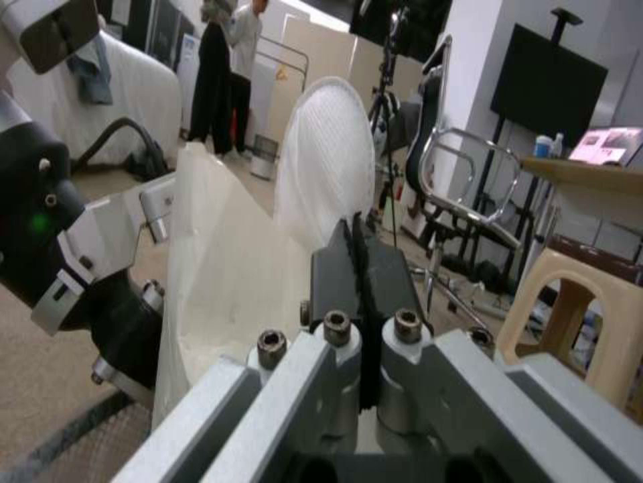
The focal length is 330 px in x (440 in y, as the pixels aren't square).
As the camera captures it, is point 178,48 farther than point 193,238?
Yes

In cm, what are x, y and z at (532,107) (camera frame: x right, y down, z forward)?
(181.3, -87.8, 280.1)

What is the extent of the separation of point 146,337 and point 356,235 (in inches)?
4.87

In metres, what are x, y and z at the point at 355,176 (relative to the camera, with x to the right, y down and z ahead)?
(0.015, -0.024, 0.153)

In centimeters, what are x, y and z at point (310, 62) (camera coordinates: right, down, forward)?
(-17.7, -202.0, 484.7)

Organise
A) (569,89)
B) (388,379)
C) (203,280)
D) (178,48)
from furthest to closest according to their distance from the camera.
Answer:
(178,48) > (569,89) > (203,280) > (388,379)

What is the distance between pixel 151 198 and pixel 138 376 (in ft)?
0.255

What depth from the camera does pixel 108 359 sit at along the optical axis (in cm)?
17.0

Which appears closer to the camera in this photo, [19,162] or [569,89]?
[19,162]

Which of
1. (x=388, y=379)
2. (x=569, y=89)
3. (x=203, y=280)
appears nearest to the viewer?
(x=388, y=379)

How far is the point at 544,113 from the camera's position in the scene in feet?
9.219

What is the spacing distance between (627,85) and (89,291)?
5.044 m

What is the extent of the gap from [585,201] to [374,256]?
2097 mm

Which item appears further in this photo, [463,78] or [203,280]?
[463,78]

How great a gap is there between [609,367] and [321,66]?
4.635 meters

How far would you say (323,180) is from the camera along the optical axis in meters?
0.156

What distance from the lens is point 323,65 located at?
483.9 cm

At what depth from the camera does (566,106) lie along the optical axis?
9.160 ft

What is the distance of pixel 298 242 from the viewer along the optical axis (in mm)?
165

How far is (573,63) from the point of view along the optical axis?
2718 millimetres

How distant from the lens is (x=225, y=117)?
3340 millimetres

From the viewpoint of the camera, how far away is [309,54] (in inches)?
190.49
